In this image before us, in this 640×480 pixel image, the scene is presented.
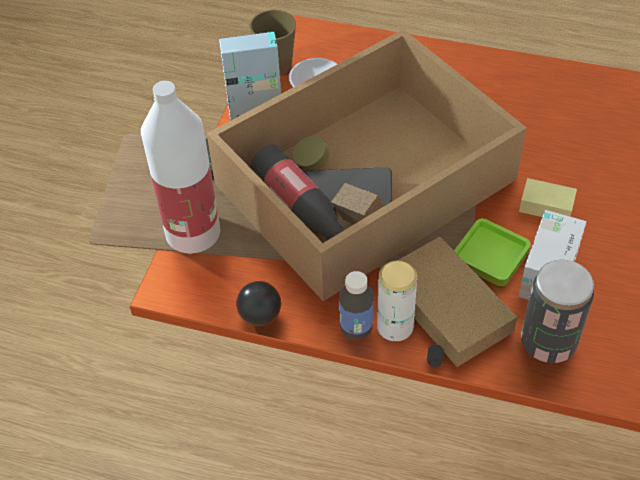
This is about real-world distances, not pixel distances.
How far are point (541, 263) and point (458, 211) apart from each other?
0.193 metres

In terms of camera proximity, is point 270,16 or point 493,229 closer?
point 493,229

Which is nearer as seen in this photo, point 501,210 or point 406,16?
point 501,210

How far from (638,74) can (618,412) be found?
699mm

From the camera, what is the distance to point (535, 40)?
10.630 ft

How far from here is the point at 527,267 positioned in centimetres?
145.4

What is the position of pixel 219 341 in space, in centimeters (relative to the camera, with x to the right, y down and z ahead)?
(-25.6, 25.9, 256.1)

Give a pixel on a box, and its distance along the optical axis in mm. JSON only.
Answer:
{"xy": [250, 71], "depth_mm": 1644}

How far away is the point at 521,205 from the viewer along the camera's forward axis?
63.19 inches

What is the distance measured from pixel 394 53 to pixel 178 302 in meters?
0.574

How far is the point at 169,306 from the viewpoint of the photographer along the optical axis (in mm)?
1522

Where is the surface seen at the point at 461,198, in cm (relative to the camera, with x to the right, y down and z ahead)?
(22.3, -6.5, 158.0)

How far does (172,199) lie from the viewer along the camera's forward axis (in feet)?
4.856

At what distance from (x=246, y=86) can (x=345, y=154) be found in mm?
201

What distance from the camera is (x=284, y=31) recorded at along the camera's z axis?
5.986 feet

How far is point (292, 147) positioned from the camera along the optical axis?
1.712 meters

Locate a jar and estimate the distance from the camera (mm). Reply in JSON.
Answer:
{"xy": [557, 310], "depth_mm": 1341}

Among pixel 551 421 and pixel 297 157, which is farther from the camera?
pixel 551 421

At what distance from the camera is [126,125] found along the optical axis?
3052mm
